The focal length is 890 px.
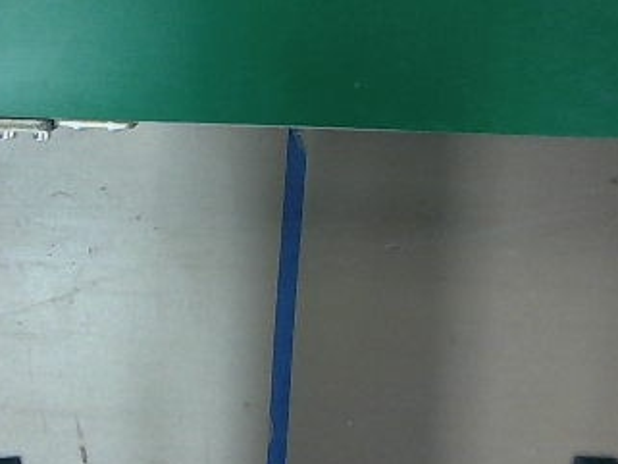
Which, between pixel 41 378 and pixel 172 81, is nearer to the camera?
pixel 172 81

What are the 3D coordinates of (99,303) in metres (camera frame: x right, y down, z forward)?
(-0.108, 0.037, 0.458)

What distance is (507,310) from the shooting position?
477 millimetres

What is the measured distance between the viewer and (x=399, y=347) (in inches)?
18.80

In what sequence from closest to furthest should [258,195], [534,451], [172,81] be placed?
[172,81] → [258,195] → [534,451]

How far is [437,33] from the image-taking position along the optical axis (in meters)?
0.370

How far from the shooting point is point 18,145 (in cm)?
43.5

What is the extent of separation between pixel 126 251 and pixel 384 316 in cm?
13.7

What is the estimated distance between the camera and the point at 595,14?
1.225 feet

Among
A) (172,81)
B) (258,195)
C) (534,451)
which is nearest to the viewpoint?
(172,81)

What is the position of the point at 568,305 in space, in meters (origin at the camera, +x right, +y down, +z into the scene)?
(0.134, 0.037, 0.479)

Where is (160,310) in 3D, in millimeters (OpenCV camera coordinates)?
(-77, 41, 462)

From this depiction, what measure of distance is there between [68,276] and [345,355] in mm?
149

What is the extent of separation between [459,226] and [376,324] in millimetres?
66

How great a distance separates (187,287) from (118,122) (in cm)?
12.1

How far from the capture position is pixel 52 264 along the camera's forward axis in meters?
0.451

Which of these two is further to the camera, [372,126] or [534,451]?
[534,451]

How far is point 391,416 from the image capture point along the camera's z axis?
486mm

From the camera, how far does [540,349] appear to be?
1.587ft

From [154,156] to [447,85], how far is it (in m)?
0.153

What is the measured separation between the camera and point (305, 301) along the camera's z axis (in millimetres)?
467

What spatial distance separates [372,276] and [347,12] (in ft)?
0.502
